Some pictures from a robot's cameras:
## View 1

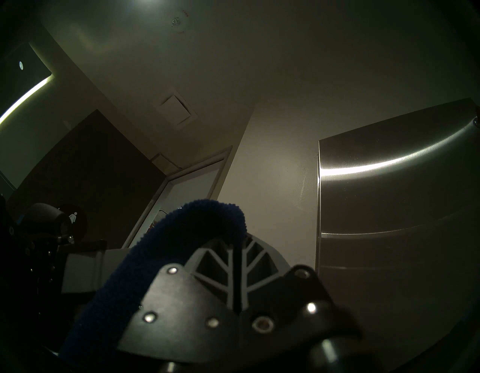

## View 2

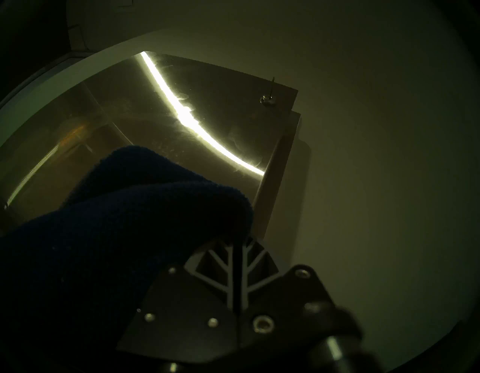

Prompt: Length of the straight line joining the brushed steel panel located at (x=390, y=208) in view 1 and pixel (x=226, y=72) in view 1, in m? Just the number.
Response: 1.368

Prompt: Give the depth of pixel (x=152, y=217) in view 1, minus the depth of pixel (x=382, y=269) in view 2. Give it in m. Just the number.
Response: 1.562

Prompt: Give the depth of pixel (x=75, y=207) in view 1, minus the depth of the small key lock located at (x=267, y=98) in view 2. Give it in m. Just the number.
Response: 0.937

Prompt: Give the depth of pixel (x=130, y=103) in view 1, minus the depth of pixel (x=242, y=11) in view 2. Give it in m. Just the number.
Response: 0.898

